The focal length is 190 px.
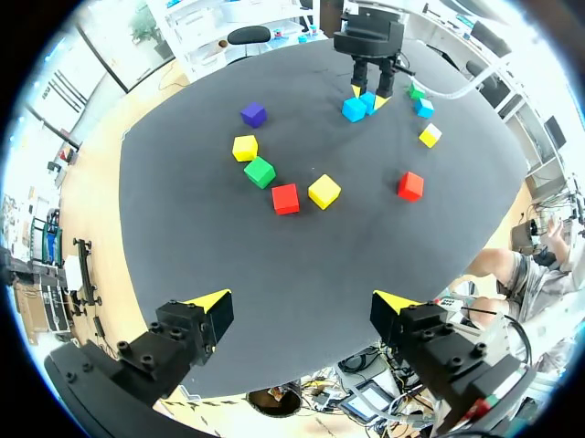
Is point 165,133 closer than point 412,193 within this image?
No

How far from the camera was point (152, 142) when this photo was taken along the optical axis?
1.032 feet

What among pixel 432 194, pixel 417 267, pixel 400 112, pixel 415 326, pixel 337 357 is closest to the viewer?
pixel 415 326

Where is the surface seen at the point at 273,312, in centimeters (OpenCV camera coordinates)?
(-3.7, 12.0, 23.8)

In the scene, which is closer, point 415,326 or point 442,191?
point 415,326

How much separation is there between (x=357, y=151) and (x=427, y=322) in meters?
0.277

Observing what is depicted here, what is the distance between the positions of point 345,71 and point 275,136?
0.260 meters

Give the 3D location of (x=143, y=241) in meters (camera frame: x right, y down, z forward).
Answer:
(-0.289, 0.033, 0.265)

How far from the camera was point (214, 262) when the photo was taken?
255 mm

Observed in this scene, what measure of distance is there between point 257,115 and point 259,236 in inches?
7.92

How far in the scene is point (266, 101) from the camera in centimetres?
31.7

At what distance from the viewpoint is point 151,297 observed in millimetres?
243

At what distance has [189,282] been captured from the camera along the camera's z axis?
24.9 centimetres

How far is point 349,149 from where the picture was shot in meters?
0.287

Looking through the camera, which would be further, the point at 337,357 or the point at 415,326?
the point at 337,357

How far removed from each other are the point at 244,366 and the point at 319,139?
0.377m

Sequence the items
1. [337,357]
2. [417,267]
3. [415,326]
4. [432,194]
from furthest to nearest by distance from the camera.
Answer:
1. [432,194]
2. [417,267]
3. [337,357]
4. [415,326]

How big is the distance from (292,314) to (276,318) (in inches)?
0.87

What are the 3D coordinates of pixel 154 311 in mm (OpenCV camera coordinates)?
(-256, 155, 238)

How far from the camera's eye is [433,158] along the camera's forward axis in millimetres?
282

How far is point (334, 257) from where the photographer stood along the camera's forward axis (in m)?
0.251

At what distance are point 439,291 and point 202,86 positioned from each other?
0.661 metres

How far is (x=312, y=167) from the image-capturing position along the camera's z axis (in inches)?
11.06
